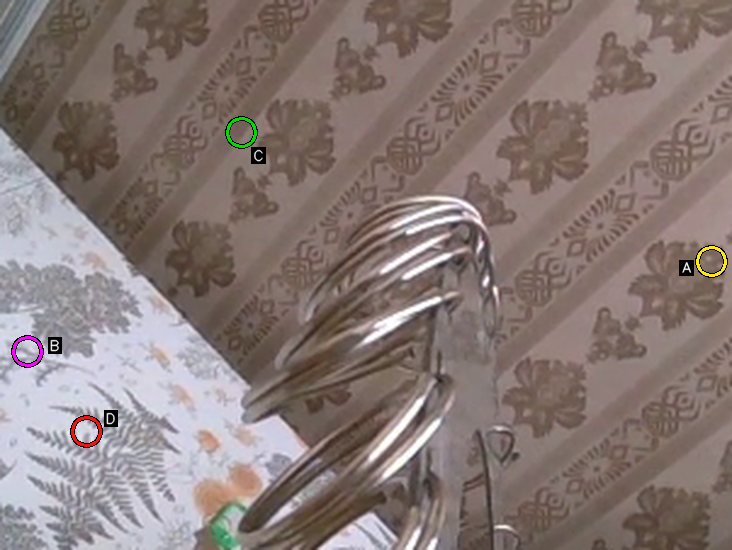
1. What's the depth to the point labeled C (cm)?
It's 78.4 cm away.
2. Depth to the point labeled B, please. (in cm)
It's 62.3 cm away.
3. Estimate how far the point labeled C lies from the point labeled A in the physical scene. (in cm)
About 37.7 cm.
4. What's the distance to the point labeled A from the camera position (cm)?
It's roughly 68.8 cm from the lens.
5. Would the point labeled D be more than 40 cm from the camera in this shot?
yes
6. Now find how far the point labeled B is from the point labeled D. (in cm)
Just about 6.8 cm.
